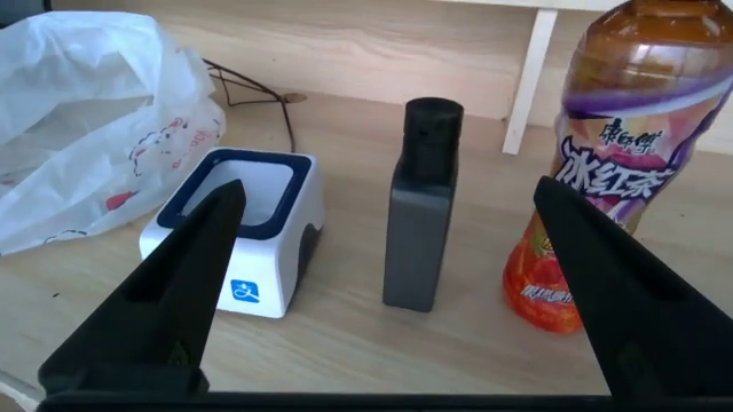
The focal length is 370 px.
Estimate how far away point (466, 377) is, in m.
0.219
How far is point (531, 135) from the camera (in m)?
0.470
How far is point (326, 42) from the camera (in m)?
0.561
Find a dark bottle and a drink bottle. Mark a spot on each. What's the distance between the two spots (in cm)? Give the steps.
Dark bottle: at (422, 218), depth ≈ 19.9 cm
Drink bottle: at (607, 172), depth ≈ 17.0 cm
Gap across the image ≈ 8.4 cm
Depth gap = 19.9 − 17.0 = 2.9 cm
Total distance = √(gap across the image² + depth gap²) = √(8.4² + 2.9²) = 8.9 cm
